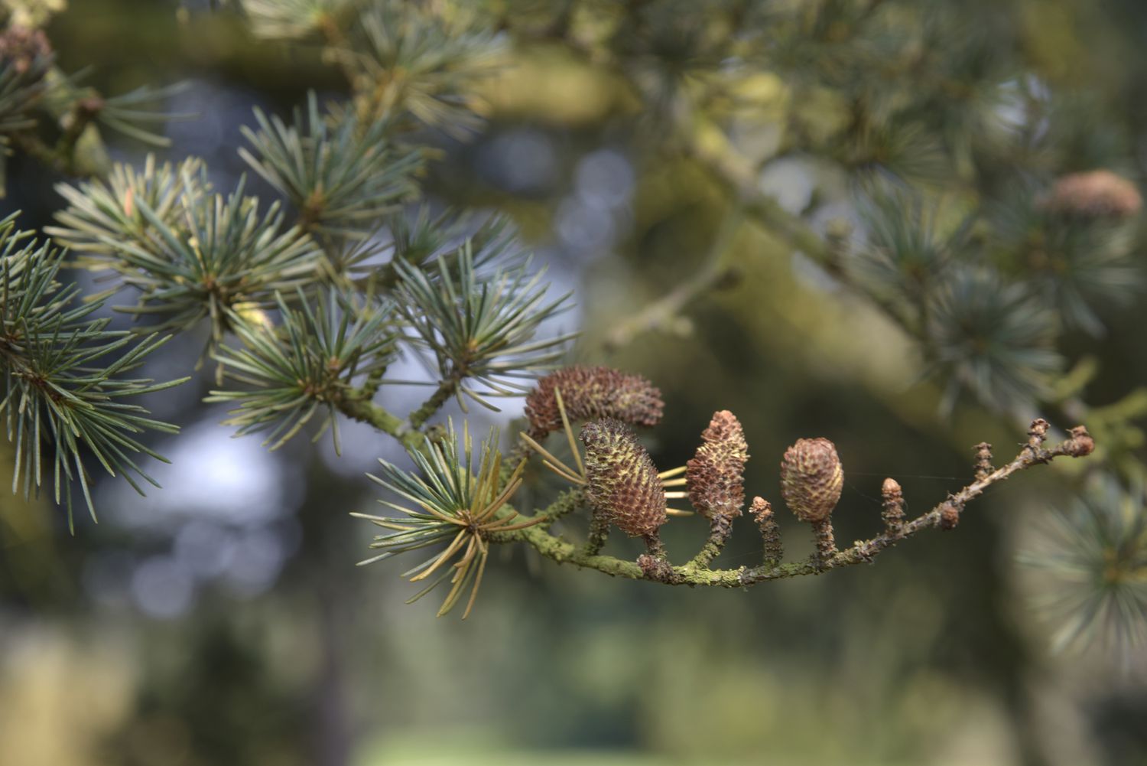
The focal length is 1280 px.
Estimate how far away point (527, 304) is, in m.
0.382
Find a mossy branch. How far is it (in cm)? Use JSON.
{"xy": [794, 568], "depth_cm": 31.1}
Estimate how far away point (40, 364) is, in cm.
34.5
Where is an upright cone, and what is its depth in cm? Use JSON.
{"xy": [623, 479], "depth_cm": 32.0}
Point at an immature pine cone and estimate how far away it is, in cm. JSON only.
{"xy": [592, 399], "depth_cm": 34.6}
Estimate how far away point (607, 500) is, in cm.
32.2
